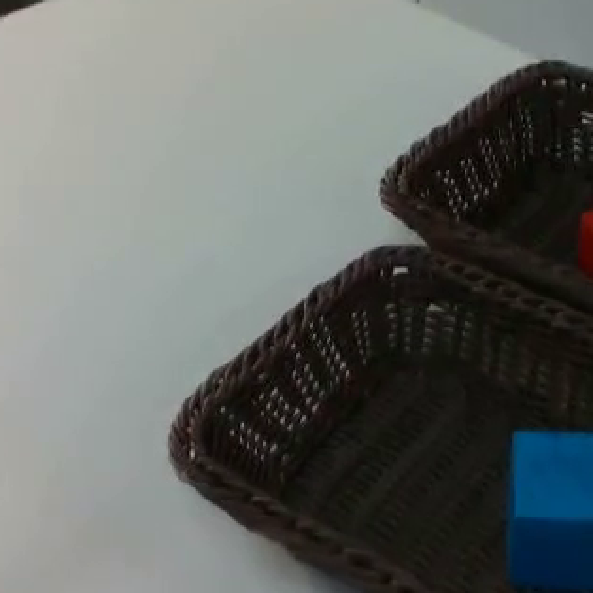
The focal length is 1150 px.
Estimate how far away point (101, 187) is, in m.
0.746
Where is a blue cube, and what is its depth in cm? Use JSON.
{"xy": [571, 525], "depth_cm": 47.3}
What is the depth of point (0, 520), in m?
0.550
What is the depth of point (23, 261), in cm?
69.1
